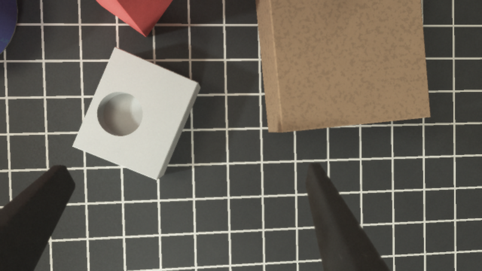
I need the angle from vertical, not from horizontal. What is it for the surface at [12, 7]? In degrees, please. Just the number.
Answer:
0
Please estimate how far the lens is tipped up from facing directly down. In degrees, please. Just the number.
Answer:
4
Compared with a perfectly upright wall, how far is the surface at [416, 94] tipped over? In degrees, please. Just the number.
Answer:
90
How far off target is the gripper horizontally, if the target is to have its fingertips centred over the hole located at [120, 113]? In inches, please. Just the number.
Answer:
2
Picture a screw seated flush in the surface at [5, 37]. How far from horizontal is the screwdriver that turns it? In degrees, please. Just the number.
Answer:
0
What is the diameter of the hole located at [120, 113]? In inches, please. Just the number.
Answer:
1
